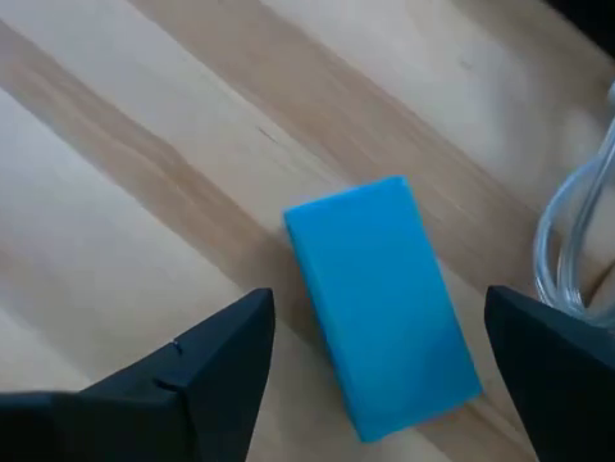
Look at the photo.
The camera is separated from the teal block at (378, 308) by 9.9 centimeters.
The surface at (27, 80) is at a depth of 12.6 centimeters.
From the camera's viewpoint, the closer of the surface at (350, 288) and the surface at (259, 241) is the surface at (350, 288).
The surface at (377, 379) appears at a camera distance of 9.7 centimeters.
